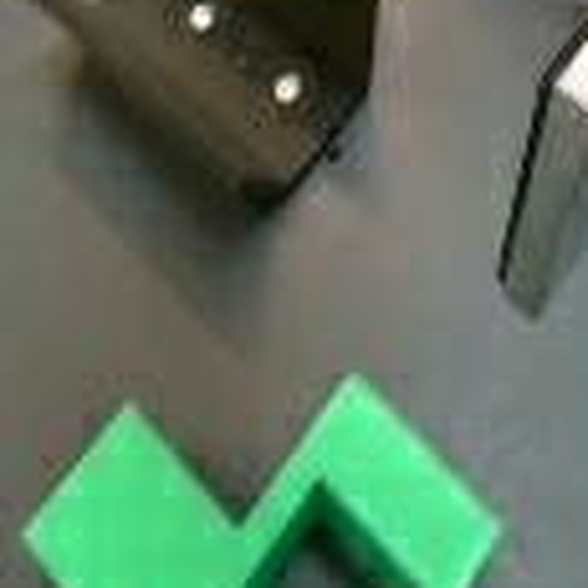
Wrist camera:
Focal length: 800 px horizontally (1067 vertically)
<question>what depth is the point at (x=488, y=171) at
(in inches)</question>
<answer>13 in</answer>
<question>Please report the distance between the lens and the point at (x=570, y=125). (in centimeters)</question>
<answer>11 cm</answer>
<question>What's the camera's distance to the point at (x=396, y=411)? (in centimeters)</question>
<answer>30 cm</answer>
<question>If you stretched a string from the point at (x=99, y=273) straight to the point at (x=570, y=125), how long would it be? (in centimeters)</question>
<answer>24 cm</answer>
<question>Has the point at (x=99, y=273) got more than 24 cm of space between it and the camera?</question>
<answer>Yes</answer>
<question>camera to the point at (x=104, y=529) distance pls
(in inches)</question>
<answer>10 in</answer>
